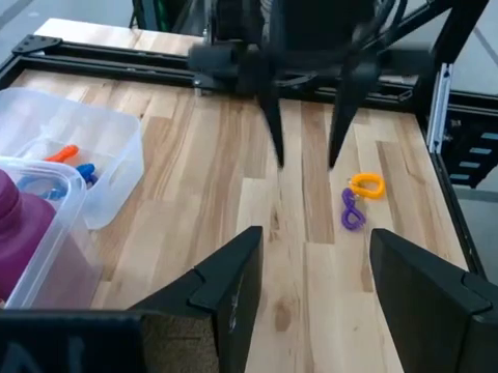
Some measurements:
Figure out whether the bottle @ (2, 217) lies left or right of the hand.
left

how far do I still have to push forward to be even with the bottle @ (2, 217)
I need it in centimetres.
11.9 cm

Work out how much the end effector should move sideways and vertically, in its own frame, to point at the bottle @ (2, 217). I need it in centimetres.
left: 21.4 cm; down: 4.4 cm

